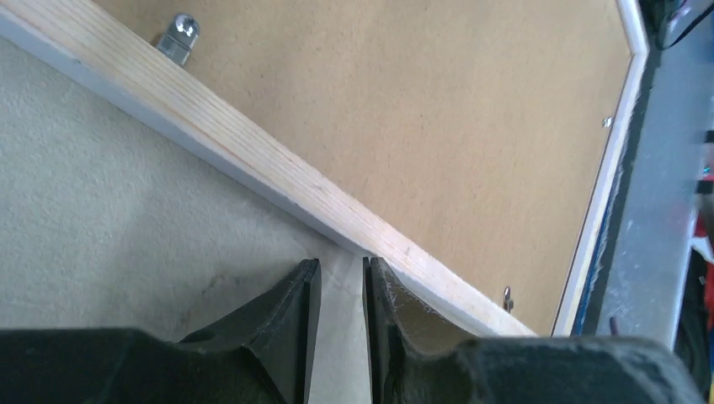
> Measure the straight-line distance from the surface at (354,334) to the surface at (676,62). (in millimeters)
It's about 634 mm.
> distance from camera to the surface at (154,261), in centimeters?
I'd say 11.2 cm.
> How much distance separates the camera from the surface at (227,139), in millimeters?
The depth is 106 mm.
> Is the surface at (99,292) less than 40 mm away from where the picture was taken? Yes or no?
No
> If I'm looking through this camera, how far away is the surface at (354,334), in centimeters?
The camera is 17.0 cm from the surface at (354,334).
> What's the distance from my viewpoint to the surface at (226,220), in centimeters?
That's 12.6 cm.
